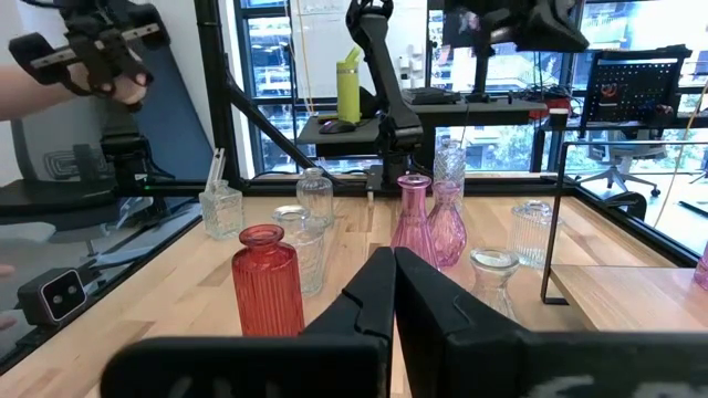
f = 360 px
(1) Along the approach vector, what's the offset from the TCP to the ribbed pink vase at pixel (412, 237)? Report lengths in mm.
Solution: 250 millimeters from the fingertips.
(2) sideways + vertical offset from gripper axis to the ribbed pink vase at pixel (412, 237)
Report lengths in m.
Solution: You'd move 0.042 meters to the right and 0.116 meters down.
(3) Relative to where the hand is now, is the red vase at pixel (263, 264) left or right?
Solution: Left.
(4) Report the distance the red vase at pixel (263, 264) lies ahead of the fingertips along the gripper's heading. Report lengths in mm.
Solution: The red vase at pixel (263, 264): 143 millimeters.
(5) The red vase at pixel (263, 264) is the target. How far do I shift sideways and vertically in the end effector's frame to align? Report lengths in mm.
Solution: The in-plane displacement from the gripper axis to the red vase at pixel (263, 264) amounts to 86 millimeters to the left and 87 millimeters down.
